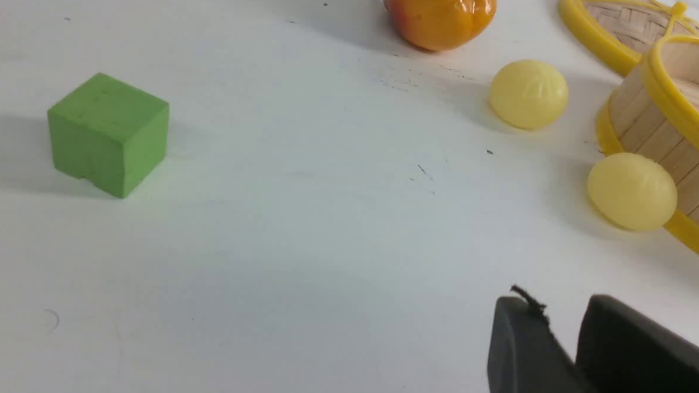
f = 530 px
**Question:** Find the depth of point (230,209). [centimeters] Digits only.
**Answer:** 25.6

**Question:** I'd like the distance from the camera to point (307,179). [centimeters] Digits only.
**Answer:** 28.5

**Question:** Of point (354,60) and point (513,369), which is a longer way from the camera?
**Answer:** point (354,60)

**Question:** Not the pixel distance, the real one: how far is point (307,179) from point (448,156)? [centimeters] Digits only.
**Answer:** 9.9

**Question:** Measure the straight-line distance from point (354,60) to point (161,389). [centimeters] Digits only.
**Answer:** 25.8

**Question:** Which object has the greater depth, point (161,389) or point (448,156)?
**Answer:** point (448,156)

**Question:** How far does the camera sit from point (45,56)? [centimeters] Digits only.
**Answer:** 29.2

